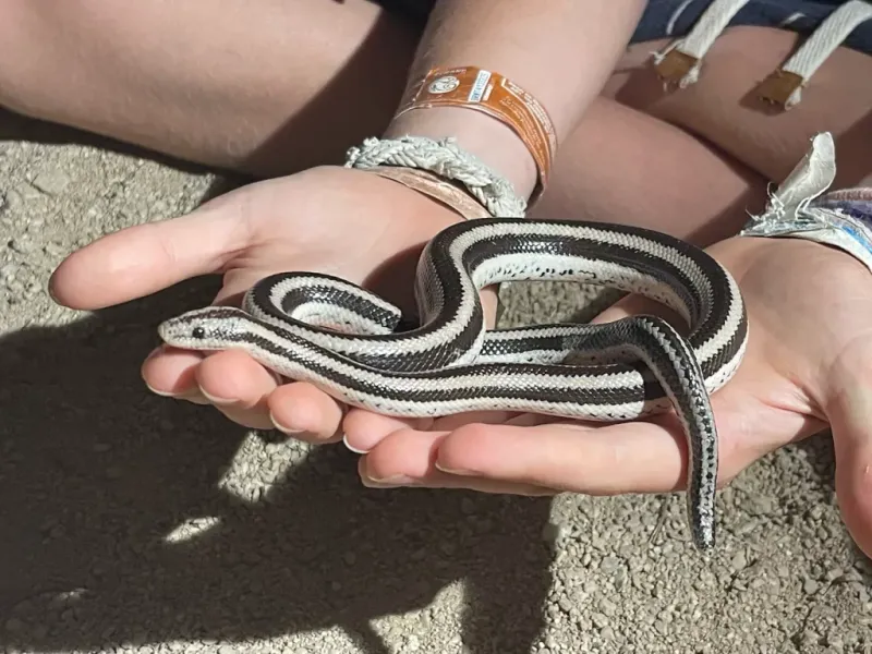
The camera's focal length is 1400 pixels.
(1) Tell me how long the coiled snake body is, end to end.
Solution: Probably 18.0 cm.
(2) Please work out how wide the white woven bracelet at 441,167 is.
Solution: The white woven bracelet at 441,167: about 1.4 cm.
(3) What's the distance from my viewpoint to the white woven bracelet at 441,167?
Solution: 48.9 cm from the camera.
